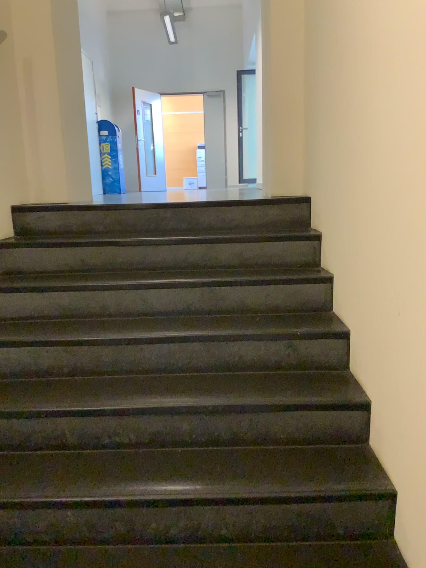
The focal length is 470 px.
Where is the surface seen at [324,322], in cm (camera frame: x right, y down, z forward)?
(48, 19, 204)

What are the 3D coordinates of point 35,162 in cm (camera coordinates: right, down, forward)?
(-103, -67, 276)

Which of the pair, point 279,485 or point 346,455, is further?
point 346,455

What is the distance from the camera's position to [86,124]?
3.27 meters

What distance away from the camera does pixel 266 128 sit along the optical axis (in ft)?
9.43

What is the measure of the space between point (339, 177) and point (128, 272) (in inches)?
43.1

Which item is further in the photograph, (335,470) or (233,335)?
(233,335)

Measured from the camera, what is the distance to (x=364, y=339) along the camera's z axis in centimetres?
167

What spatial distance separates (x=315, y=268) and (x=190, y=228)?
70 cm

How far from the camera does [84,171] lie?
3234 mm

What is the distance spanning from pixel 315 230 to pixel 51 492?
1.74 metres

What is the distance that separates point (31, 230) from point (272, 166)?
1464 mm

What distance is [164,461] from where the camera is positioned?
161 cm

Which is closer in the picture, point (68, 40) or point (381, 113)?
point (381, 113)

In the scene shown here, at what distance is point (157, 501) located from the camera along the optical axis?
1.46m

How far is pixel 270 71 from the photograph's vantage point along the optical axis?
277 centimetres

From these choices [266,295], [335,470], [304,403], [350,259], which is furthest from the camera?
[266,295]

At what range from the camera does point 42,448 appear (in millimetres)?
1698

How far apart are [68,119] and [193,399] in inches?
82.7

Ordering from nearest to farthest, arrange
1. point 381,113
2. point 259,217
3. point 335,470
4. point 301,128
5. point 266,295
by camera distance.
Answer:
1. point 381,113
2. point 335,470
3. point 266,295
4. point 259,217
5. point 301,128

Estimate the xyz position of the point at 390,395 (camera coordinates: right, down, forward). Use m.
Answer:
(0.54, 0.36, 1.44)

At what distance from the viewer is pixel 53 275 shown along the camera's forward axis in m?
2.37

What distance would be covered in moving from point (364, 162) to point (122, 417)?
1.23 meters
